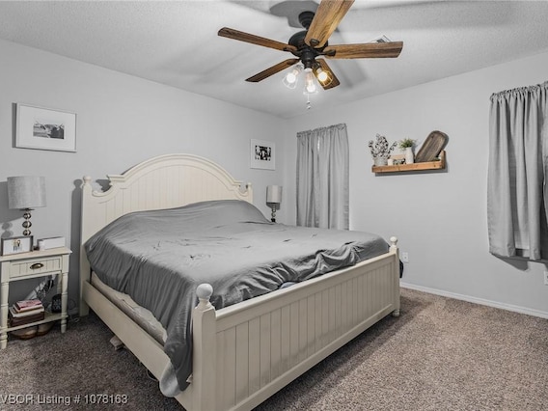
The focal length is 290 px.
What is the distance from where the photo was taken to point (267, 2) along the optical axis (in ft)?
6.23

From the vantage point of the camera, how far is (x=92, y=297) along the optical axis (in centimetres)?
245

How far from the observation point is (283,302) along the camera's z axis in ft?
5.04

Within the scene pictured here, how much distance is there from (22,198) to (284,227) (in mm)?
2238

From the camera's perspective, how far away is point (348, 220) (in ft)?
12.8

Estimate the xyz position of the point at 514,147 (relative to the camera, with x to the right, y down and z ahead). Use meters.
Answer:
(2.23, -0.54, 2.57)

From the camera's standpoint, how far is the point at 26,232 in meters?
2.45

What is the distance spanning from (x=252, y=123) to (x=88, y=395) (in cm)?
354

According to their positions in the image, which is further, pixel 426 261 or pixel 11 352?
pixel 426 261

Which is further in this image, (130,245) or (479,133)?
(479,133)

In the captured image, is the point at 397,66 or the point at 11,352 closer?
the point at 11,352

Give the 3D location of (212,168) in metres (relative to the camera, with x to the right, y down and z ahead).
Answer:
(-0.76, -0.46, 3.64)

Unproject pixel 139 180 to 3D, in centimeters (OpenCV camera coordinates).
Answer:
(-139, -25, 306)

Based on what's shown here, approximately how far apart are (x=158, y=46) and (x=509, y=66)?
3.22 m

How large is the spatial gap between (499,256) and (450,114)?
60.4 inches

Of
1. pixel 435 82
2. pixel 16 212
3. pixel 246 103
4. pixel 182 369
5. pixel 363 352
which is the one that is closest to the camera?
pixel 182 369

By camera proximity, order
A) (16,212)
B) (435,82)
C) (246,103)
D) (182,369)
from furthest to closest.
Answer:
(246,103) → (435,82) → (16,212) → (182,369)

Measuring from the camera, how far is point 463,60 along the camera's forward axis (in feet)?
8.65

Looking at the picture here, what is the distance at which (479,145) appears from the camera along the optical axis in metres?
2.83

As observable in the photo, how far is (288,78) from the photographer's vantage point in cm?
204

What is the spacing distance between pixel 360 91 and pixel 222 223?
2.27m

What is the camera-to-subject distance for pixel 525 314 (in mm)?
2548

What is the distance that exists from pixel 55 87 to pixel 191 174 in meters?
1.43
